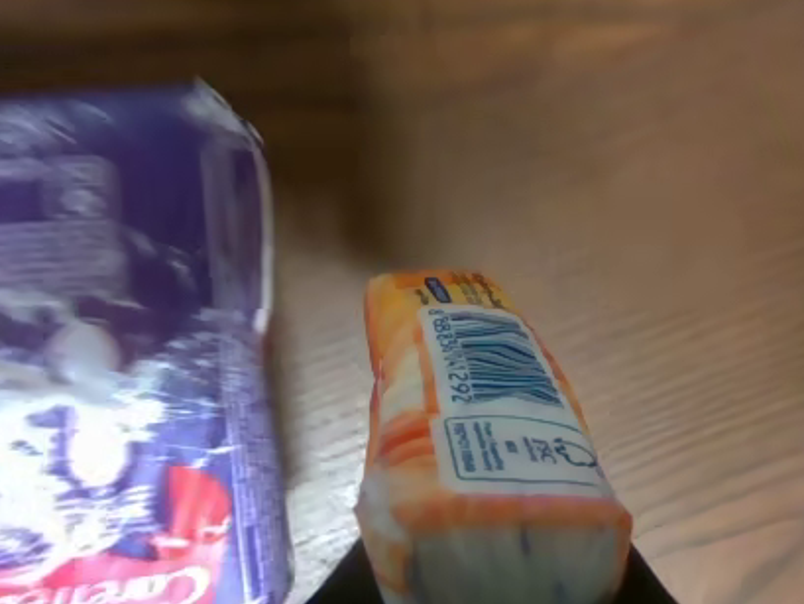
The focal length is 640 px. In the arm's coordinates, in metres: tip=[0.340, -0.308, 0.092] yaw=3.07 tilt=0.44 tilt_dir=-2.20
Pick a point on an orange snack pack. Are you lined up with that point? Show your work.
Orange snack pack: pixel (484, 423)
Spot straight below the gripper: (483, 512)
Offset right in the picture: about -0.004 m
Offset up in the picture: about 0.019 m
Picture right, in the arm's axes = (cos(yaw), sin(yaw)) = (cos(3.07), sin(3.07)) = (-0.997, 0.072)
Picture up, in the arm's axes = (-sin(yaw), cos(yaw)) = (-0.072, -0.997)
Move = offset right * picture right + offset up * picture up = -0.004 * (-0.997, 0.072) + 0.019 * (-0.072, -0.997) = (0.003, -0.019) m
Target = tip + move = (0.340, -0.308) + (0.003, -0.019) = (0.343, -0.327) m
Distance to move = sqrt(0.003^2 + (-0.019)^2) = 0.019 m
Lined up (within 0.02 m)? 0.019 < 0.02, so yes
